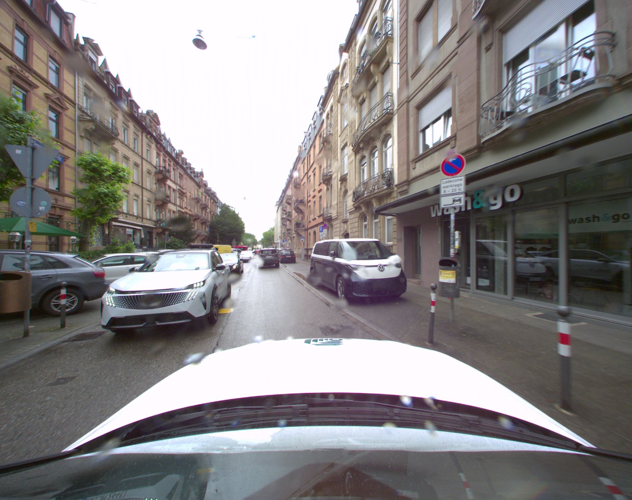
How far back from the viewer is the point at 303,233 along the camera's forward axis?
32.7 m

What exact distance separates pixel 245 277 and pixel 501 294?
12044mm

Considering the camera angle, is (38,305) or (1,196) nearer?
(38,305)

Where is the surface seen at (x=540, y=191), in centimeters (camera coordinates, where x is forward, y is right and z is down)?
(566, 528, -135)

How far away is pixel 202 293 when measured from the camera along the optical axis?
15.1 feet

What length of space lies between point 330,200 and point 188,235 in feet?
78.3

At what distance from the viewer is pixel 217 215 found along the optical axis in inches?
2486

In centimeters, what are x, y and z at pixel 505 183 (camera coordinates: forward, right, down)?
(578, 452, -157)

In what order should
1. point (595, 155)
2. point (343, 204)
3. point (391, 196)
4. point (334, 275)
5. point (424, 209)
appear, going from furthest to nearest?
point (343, 204) → point (391, 196) → point (424, 209) → point (334, 275) → point (595, 155)

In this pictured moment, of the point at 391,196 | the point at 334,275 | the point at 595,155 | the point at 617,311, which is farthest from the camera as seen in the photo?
the point at 391,196

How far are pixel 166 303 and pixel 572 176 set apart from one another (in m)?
8.78

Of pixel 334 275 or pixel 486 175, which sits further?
pixel 334 275

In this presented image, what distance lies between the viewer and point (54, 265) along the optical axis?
585cm

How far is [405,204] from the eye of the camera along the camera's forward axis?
27.6 feet

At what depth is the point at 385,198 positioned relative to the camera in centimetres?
1182

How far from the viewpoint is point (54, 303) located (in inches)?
200

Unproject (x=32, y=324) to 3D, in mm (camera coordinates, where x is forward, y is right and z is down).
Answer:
(4514, -5494, 1430)

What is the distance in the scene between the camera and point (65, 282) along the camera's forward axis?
19.1 ft

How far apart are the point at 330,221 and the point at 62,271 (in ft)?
56.2

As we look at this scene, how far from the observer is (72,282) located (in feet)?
19.3

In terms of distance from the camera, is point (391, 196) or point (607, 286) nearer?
point (607, 286)

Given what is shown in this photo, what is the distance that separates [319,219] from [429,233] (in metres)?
17.4

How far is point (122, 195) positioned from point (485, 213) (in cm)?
1954
